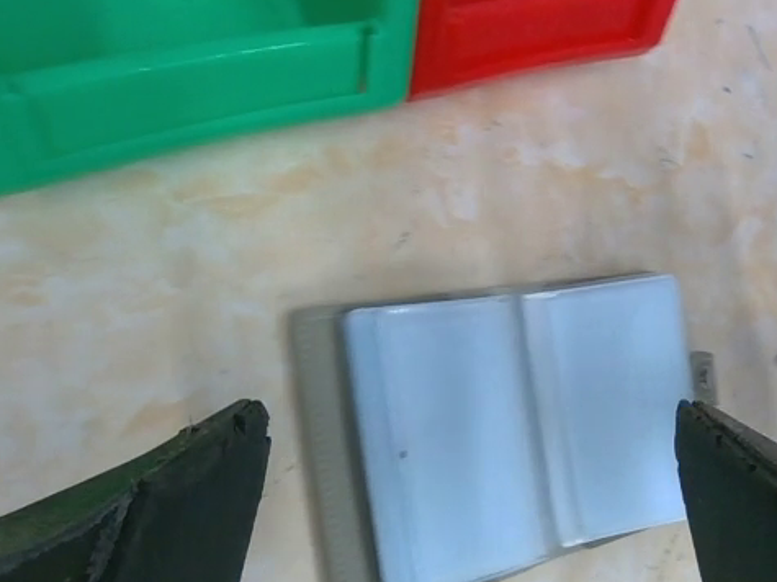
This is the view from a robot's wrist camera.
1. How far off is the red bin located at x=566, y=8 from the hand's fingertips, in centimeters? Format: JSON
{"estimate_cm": 16.7}
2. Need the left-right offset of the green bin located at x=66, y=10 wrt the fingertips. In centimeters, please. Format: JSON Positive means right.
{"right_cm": -11.9}
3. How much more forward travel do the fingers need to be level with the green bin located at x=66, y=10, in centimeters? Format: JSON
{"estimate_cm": 12.2}
